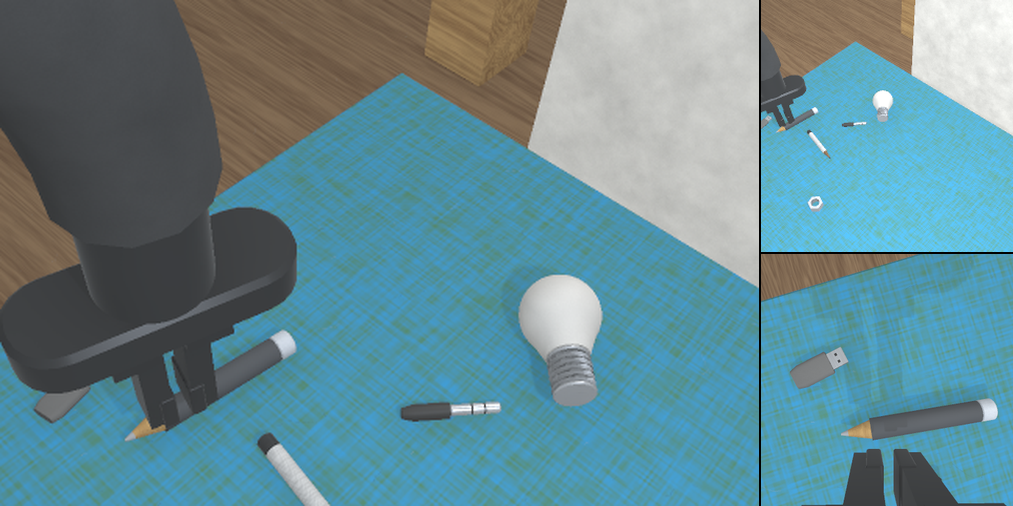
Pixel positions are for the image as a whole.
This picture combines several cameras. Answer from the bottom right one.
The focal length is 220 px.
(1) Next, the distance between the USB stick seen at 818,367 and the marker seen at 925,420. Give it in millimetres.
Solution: 82 millimetres
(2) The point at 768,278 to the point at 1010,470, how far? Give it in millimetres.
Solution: 1101 millimetres
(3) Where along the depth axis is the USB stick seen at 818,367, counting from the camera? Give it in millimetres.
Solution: 154 millimetres
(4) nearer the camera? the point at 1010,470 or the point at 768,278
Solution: the point at 1010,470
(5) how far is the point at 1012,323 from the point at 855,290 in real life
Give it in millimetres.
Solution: 121 millimetres
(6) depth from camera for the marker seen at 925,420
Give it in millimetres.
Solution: 153 millimetres
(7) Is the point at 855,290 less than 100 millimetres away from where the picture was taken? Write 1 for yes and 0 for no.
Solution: 0
